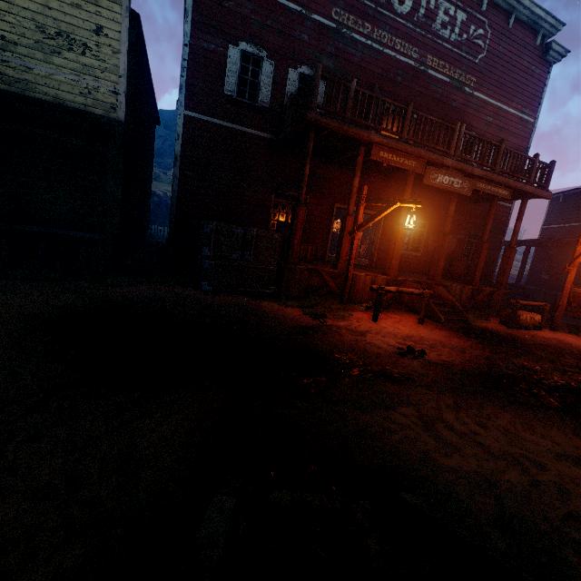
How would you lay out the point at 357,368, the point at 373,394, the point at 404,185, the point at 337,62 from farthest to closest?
1. the point at 404,185
2. the point at 337,62
3. the point at 357,368
4. the point at 373,394

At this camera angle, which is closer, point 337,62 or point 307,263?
point 307,263

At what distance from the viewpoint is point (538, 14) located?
12.5 m

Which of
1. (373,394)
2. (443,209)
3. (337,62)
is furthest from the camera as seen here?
(443,209)

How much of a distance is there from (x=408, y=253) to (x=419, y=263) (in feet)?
3.10

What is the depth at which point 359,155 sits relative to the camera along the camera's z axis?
8.41 metres

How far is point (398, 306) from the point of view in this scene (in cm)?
984

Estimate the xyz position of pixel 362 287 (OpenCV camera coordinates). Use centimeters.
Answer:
(229, -10, 921)

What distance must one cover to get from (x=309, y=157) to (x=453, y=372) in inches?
246

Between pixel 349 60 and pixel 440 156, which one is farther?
pixel 349 60

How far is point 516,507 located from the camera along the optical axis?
220 cm

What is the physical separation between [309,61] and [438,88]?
577 centimetres

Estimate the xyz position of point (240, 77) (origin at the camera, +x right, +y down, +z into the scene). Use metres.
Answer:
(-1.64, -6.93, 9.46)

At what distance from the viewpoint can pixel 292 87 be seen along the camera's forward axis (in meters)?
9.88

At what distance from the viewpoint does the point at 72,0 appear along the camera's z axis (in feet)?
24.6

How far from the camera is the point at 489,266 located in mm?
15258

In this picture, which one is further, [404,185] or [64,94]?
[404,185]

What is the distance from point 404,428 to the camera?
9.82 feet

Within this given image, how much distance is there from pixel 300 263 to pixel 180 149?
522cm

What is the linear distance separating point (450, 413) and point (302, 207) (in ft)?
20.2

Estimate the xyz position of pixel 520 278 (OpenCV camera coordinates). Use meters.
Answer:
(14.69, -0.78, 18.55)

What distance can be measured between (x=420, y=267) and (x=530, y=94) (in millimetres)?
9655

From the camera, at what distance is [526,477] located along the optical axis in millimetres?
2559
